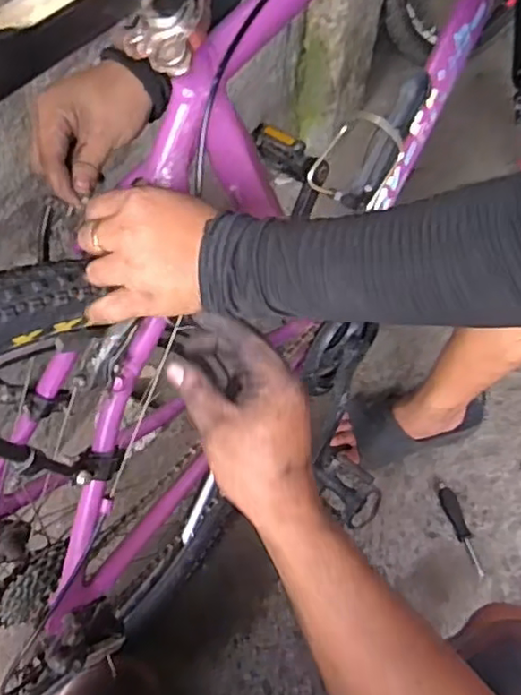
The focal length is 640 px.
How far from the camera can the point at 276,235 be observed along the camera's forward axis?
397 mm

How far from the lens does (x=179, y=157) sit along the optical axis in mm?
485

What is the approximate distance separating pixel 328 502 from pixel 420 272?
1.728 ft

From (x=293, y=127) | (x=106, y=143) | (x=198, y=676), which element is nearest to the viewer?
(x=106, y=143)

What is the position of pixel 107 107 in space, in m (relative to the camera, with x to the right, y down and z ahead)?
(-0.109, -0.171, 0.463)

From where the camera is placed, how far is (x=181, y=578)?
0.885 metres

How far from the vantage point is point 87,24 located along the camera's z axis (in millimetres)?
395

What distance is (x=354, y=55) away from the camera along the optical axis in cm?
132.8

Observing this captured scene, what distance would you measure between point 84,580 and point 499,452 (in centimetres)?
73.0

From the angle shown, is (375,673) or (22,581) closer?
(375,673)

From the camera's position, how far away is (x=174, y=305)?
0.422m

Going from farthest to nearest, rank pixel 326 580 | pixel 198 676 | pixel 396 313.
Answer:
pixel 198 676, pixel 326 580, pixel 396 313

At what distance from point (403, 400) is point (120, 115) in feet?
2.335

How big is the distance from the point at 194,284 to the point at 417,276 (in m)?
0.147

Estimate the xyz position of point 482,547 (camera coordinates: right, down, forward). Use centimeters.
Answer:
(33.5, 30.4, 95.0)

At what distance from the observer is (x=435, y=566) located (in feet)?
3.097

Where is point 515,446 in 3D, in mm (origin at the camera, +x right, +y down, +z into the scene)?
(427, 167, 1061)

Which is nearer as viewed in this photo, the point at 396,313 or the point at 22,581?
the point at 396,313

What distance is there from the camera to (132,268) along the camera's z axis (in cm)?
41.1

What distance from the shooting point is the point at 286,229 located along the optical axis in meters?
0.397

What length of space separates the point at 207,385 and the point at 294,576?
0.456ft

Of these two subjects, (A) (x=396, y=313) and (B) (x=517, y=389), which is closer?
(A) (x=396, y=313)

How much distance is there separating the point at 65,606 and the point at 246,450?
0.304 meters
